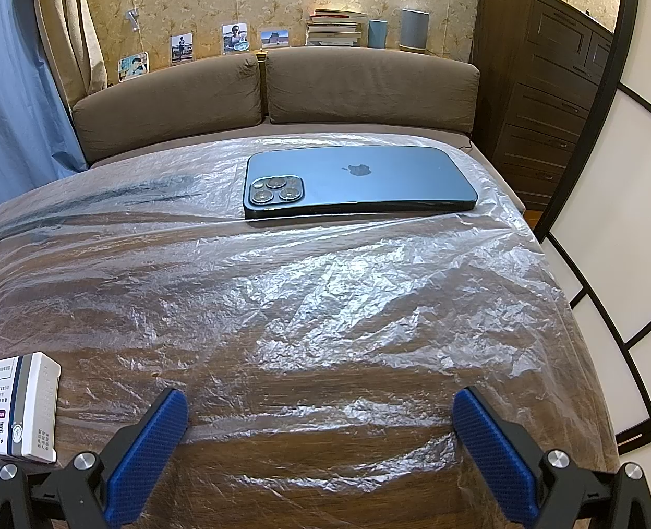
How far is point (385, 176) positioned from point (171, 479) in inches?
7.46

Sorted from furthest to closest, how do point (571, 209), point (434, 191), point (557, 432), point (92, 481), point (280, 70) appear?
point (280, 70) > point (571, 209) > point (434, 191) > point (557, 432) > point (92, 481)

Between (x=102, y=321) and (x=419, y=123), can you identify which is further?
(x=419, y=123)

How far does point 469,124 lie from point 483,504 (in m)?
1.59

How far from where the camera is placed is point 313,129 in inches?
50.09

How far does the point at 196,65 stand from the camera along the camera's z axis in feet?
3.64

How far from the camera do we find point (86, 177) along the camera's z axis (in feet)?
0.75

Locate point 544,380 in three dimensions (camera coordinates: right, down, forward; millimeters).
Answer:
(94, 46, 107)

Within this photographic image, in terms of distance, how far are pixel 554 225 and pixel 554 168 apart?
0.81m

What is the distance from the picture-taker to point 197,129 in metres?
1.28

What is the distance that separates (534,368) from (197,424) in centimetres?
13.8

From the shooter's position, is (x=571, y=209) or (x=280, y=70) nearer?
(x=571, y=209)

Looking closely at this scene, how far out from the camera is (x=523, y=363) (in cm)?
11.2

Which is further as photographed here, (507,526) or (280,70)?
(280,70)

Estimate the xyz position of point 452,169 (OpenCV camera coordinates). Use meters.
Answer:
(0.086, -0.067, 0.202)

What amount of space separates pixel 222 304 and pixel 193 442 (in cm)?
5.9

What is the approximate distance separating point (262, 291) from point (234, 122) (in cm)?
137.1

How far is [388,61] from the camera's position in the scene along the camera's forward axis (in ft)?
3.75

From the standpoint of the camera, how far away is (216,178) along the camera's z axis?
201mm

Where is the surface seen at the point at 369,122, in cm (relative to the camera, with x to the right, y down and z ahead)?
(19.0, -63.4, 132.2)

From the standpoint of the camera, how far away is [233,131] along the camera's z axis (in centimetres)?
130.0

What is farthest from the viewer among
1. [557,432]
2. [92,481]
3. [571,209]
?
[571,209]

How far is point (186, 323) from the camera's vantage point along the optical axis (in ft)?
0.41
